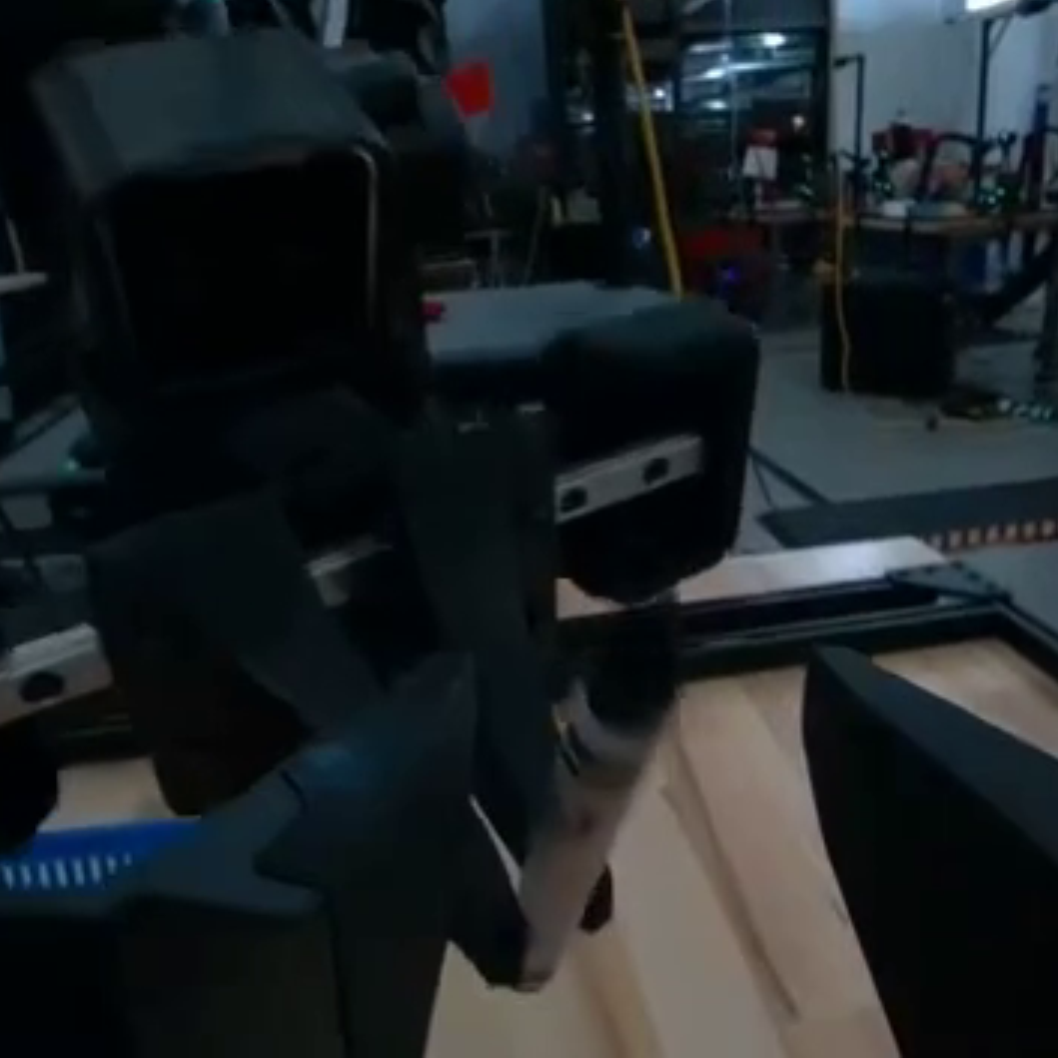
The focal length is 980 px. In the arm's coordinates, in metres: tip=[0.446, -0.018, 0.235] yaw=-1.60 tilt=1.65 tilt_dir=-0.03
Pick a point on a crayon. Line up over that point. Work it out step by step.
Crayon: at (591, 795)
Going straight down, the gripper lands: below the image
Gap right in the image ≈ -0.006 m
Gap up in the image ≈ 0.018 m
Image right, in the arm's axes = (cos(yaw), sin(yaw)) = (cos(-1.60), sin(-1.60)) = (-0.029, -1.000)
Image up, in the arm's axes = (-sin(yaw), cos(yaw)) = (1.000, -0.029)
Move = gap right · image right + gap up · image up = -0.006 · (-0.029, -1.000) + 0.018 · (1.000, -0.029) = (0.018, 0.005) m
Goal = tip + move = (0.446, -0.018) + (0.018, 0.005) = (0.464, -0.013) m
Length of the move = √(0.018² + 0.005²) = 0.019 m
Lined up before the move (within 0.02 m)? 0.019 < 0.02, so yes
